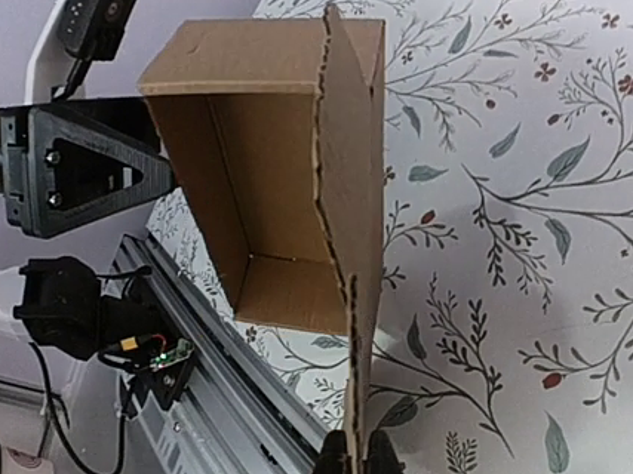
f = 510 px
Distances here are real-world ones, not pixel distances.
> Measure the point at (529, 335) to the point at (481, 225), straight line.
2.9 in
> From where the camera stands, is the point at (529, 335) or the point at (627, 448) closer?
The point at (627, 448), by the look of it.
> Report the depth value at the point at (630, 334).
The point at (630, 334) sits about 8.0 in away.
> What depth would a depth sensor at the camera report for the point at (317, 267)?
About 11.5 in.
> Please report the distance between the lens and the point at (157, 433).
Depth: 18.7 in.
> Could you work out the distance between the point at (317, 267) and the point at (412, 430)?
I get 4.4 in.
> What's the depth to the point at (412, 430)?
The depth is 10.9 in.
